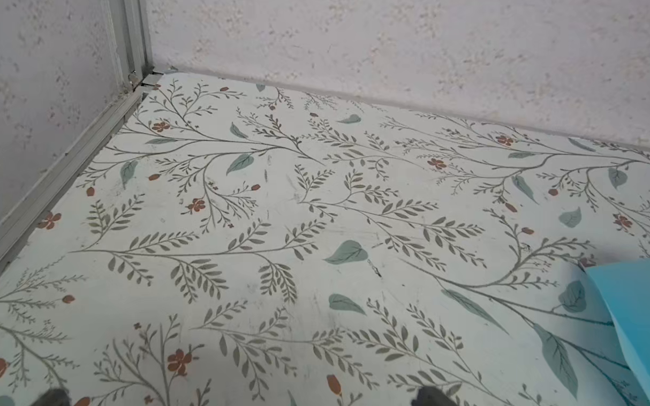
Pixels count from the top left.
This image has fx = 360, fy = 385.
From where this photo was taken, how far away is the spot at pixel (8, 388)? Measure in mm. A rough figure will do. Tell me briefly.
152 mm or so.
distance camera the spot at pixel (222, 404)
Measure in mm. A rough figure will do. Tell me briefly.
Around 177 mm.
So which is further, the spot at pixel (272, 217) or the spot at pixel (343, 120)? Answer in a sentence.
The spot at pixel (343, 120) lies farther out.
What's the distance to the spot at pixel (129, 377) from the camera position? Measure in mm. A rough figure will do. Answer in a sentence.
That's 172 mm.
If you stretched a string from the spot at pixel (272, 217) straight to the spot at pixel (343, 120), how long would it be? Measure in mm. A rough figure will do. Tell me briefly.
About 153 mm.
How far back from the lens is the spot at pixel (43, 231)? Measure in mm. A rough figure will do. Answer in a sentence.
The depth is 215 mm.
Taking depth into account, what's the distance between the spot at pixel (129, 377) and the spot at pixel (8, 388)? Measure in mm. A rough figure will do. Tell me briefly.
About 60 mm, straight-line.
